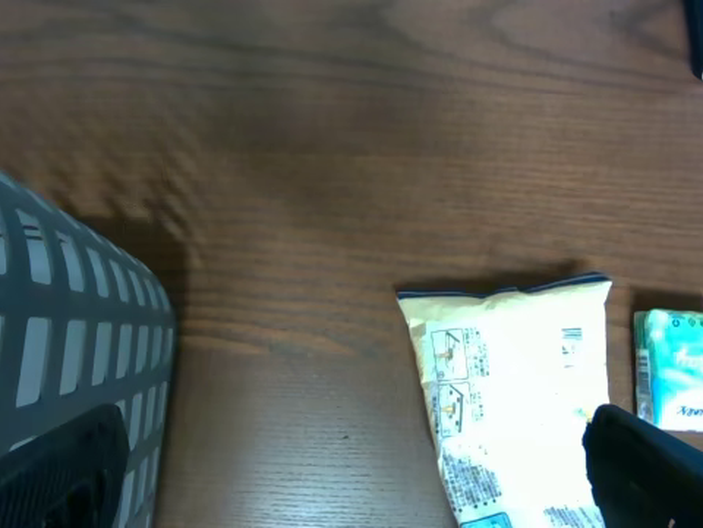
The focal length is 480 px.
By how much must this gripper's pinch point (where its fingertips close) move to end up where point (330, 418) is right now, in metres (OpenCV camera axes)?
(-0.013, 0.069, 0.221)

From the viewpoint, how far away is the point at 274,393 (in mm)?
318

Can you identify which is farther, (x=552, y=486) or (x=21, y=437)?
(x=552, y=486)

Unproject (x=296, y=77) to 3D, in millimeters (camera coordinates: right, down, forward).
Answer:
(-41, -138, 351)

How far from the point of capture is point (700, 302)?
0.329 m

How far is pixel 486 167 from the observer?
0.342m

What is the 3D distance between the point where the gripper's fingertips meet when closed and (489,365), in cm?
20.6

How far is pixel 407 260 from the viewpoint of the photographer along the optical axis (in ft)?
1.089

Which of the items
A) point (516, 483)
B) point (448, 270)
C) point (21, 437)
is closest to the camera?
point (21, 437)

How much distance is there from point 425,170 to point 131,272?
0.672 ft

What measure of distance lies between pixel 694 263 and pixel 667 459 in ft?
1.084

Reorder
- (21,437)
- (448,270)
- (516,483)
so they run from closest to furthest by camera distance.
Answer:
(21,437) → (516,483) → (448,270)

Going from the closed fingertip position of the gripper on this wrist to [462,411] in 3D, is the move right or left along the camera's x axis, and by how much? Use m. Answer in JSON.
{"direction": "right", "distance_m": 0.066}

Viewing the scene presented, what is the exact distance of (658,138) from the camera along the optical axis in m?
0.346

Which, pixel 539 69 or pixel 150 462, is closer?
pixel 150 462

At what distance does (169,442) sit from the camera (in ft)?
1.030

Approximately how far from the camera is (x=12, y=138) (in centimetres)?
34.4

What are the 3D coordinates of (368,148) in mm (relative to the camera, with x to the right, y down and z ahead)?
(12, -83, 344)

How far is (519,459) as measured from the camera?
0.925ft

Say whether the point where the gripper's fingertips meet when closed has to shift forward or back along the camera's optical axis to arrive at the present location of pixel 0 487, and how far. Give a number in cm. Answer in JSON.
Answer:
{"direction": "back", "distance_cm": 2.8}

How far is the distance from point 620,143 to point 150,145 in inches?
13.48

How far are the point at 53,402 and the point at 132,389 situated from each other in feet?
0.246

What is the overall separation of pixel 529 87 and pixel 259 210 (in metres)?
0.218

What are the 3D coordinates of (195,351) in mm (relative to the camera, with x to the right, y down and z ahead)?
(-106, 59, 322)

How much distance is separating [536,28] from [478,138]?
0.101 meters

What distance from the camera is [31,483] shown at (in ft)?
0.237

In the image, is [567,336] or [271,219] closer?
[567,336]
